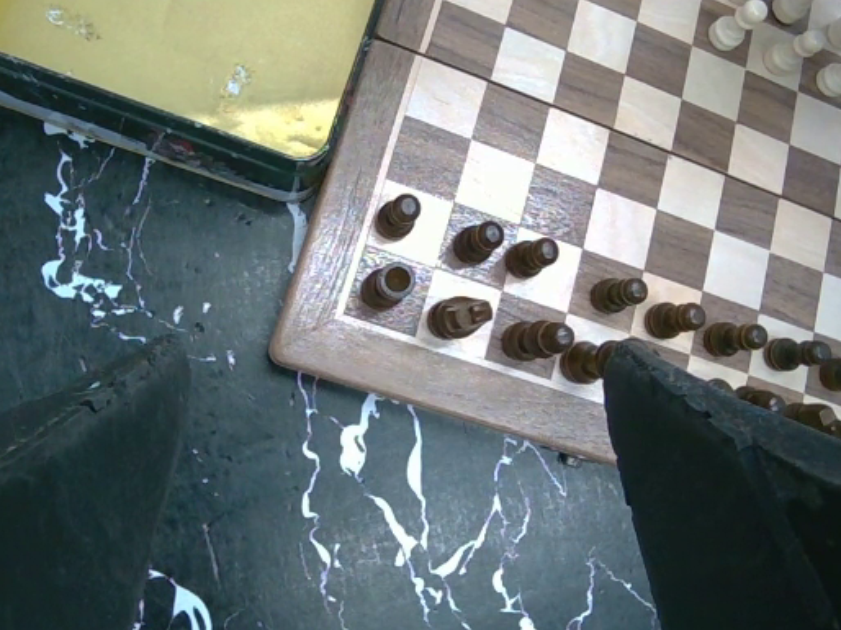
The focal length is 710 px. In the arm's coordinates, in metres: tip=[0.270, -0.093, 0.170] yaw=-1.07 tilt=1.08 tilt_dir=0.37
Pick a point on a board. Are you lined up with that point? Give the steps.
Board: at (555, 112)
Spot straight below the gripper: (318, 377)
Error right in the picture ≈ 0.103 m
Error up in the picture ≈ 0.119 m
Picture right, in the arm's axes = (cos(yaw), sin(yaw)) = (cos(-1.07), sin(-1.07)) = (0.480, -0.877)
Picture up, in the arm's axes = (-sin(yaw), cos(yaw)) = (0.877, 0.480)
Move = error right * picture right + error up * picture up = 0.103 * (0.480, -0.877) + 0.119 * (0.877, 0.480) = (0.154, -0.033) m
Goal = tip + move = (0.270, -0.093) + (0.154, -0.033) = (0.424, -0.126) m
Length of the move = sqrt(0.154^2 + (-0.033)^2) = 0.157 m
Lined up (within 0.02 m)? 0.157 >= 0.02, so no
